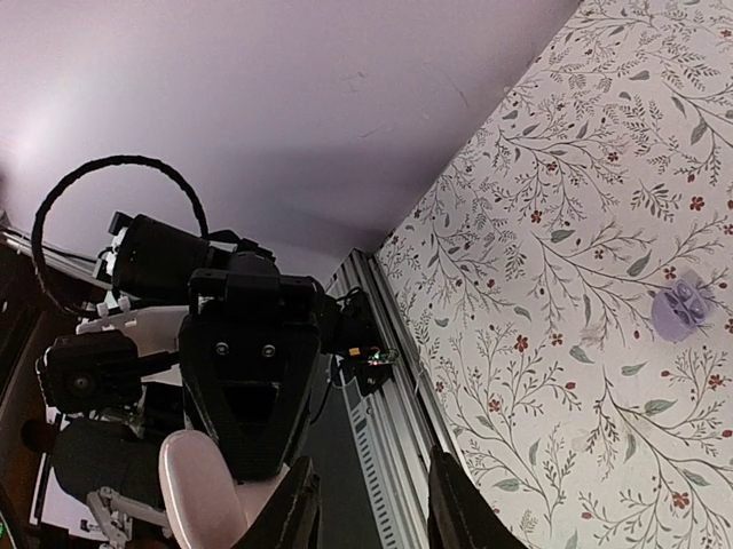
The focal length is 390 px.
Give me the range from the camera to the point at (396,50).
0.582 metres.
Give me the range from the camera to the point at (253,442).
0.127 metres.
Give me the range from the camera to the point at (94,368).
0.150 metres.
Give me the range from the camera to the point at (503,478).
0.362 metres.
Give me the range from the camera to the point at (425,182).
0.752 metres.
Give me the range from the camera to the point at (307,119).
0.625 metres.
